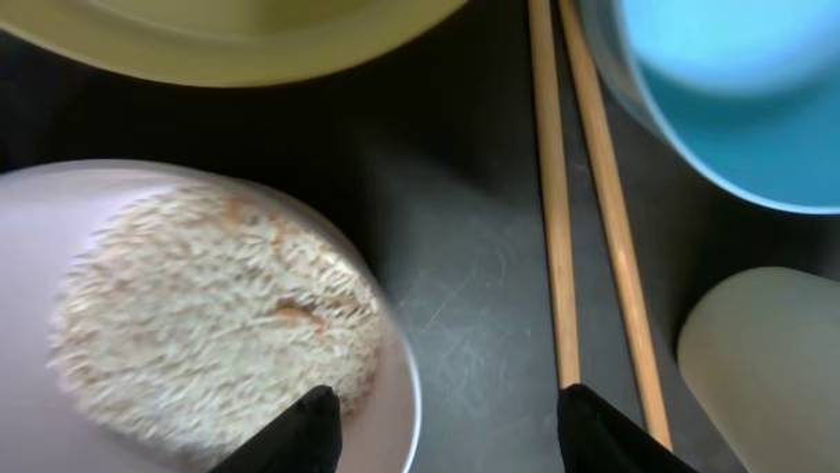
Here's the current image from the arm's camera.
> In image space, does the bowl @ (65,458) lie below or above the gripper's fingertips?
Below
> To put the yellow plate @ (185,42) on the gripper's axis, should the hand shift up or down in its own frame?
Up
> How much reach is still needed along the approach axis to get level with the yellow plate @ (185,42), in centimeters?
Roughly 5.2 cm
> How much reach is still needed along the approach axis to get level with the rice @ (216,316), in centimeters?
Roughly 4.6 cm
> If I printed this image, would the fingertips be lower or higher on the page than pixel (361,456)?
Higher
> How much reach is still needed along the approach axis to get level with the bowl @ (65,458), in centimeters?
Roughly 2.5 cm
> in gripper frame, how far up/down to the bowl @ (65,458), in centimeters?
4.8 cm down
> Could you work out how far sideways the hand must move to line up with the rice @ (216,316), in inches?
2.8 in to the left
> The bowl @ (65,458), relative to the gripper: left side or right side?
Left
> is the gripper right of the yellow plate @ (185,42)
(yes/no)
Yes
